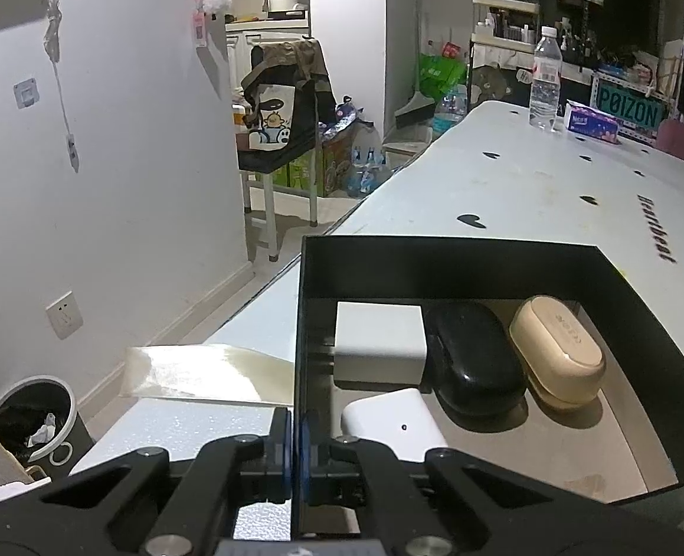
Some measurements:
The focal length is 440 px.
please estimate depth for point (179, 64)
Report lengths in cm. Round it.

102 centimetres

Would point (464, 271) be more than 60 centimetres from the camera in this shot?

no

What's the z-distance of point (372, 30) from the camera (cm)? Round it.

191 centimetres

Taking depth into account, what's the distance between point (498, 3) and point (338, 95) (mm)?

980 millimetres

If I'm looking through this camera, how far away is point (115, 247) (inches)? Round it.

40 inches

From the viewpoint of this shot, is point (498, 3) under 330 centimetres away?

yes

